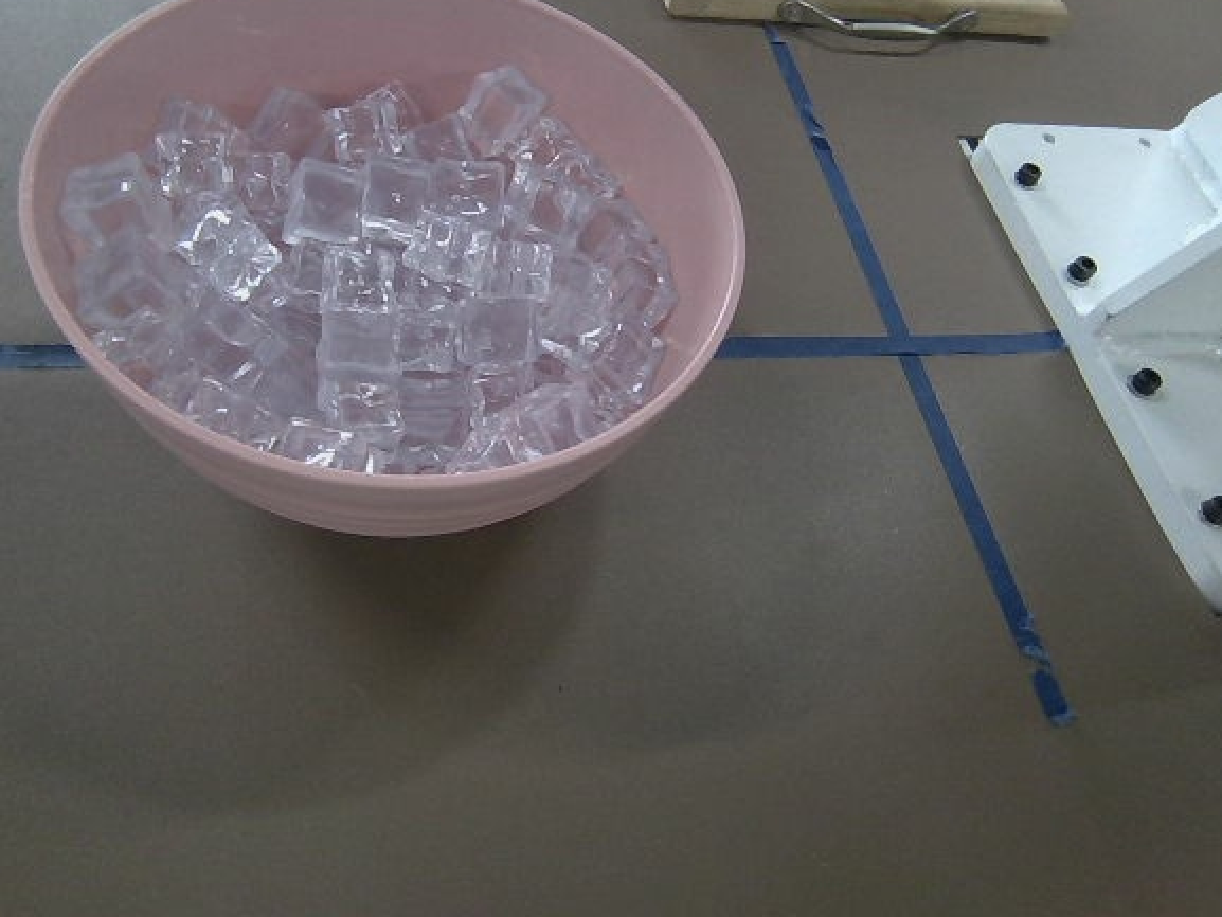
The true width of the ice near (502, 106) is 2.8 centimeters.
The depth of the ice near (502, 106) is 34.4 centimeters.
